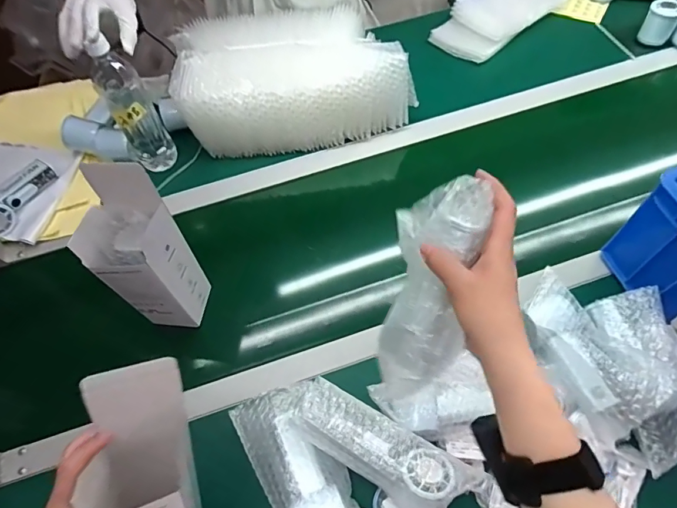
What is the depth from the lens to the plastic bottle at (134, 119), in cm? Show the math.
Edges: (105, 53), (162, 171)
Actual size parallel to the image plane ≈ 21.0 cm
Apparent size = √((162 − 105)² + (171 − 53)²) = 131 px
Focal length ≈ 430 px
Distance from the camera = focal length × actual size ÷ apparent size = 430 × 21.0 ÷ 131 = 68.9 cm
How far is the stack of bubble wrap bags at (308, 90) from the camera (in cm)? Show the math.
Edges: (169, 95), (411, 71)
Actual size parallel to the image plane ≈ 42.0 cm
Apparent size = √((411 − 169)² + (95 − 71)²) = 243 px
Distance from the camera = focal length × actual size ÷ apparent size = 430 × 42.0 ÷ 243 = 74.3 cm
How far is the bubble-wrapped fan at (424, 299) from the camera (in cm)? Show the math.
Edges: (449, 181), (421, 388)
Actual size parallel to the image plane ≈ 17.8 cm
Apparent size = √((449 − 421)² + (388 − 181)²) = 209 px
Distance from the camera = focal length × actual size ÷ apparent size = 430 × 17.8 ÷ 209 = 36.6 cm
